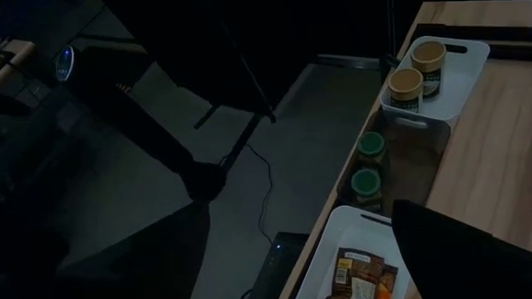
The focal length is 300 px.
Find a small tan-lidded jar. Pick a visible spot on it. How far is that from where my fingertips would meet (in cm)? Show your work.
Where the fingertips would meet: pixel (306, 214), depth ≈ 11.0 cm
Small tan-lidded jar: pixel (429, 53), depth ≈ 54.1 cm
Ahead = object depth − fingertip depth = 54.1 − 11.0 = 43.1 cm
Right of the fingertips ≈ 26.5 cm
Down from the fingertips ≈ -21.8 cm
Distance = √(ahead² + right² + down²) = √(43.1² + 26.5² + (-21.8)²) = 55.1 cm
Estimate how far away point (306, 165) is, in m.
1.730
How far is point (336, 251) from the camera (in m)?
0.521
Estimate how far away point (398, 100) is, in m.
0.549
